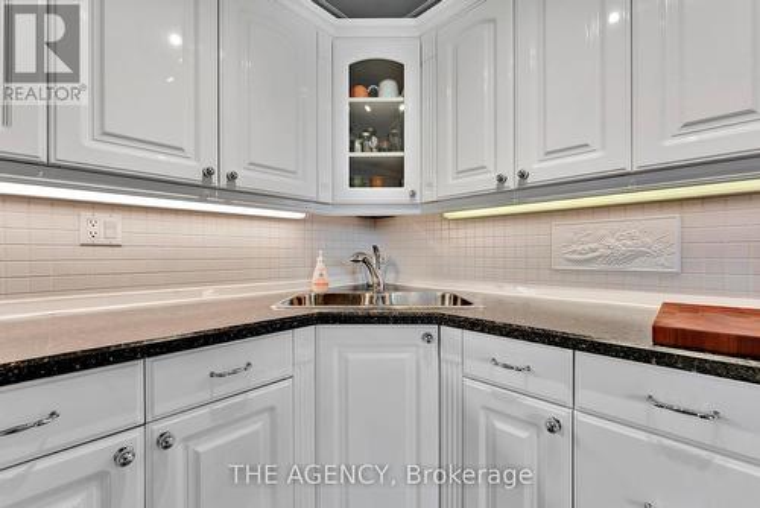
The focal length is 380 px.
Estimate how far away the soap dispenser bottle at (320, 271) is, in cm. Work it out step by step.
Opposite edges: (320, 250), (320, 292)
True size ≈ 20.3 cm
Apparent size = 292 − 250 = 42 px
Distance from the camera = focal length × true size ÷ apparent size = 380 × 20.3 ÷ 42 = 183.7 cm
